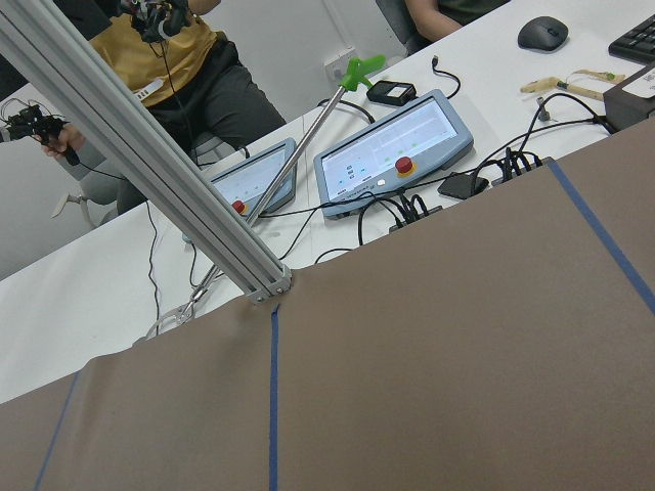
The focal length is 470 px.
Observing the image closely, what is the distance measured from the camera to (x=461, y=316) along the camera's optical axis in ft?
1.653

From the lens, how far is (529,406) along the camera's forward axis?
41.2 cm

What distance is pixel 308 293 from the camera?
2.113 feet

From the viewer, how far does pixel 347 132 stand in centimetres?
108.5

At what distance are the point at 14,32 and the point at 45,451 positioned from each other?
1.948ft

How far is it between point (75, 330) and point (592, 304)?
1086mm

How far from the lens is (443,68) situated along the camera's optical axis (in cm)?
105.7

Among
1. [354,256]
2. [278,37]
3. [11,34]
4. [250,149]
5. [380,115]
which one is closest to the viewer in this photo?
[11,34]

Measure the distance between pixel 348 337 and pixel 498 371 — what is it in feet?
0.587

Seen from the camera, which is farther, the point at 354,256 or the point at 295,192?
the point at 295,192

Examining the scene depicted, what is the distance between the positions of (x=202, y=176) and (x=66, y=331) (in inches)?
31.95

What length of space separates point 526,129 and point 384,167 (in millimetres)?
249

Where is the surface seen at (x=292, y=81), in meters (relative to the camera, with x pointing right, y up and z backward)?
(-0.187, 0.834, -2.425)

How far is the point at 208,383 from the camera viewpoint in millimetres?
627

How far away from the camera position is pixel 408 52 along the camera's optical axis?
153.0 centimetres

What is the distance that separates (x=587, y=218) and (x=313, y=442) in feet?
1.229

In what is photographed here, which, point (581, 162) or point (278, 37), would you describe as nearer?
point (581, 162)

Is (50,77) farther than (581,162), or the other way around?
(581,162)

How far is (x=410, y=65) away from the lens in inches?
44.85

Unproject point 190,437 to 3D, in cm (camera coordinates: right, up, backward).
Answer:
(-16.9, -23.8, -58.1)

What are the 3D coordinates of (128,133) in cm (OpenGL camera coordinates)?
(-20.5, 11.3, -48.5)

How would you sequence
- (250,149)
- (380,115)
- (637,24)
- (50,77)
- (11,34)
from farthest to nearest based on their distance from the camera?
(250,149) → (380,115) → (637,24) → (50,77) → (11,34)

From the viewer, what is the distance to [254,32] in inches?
88.50
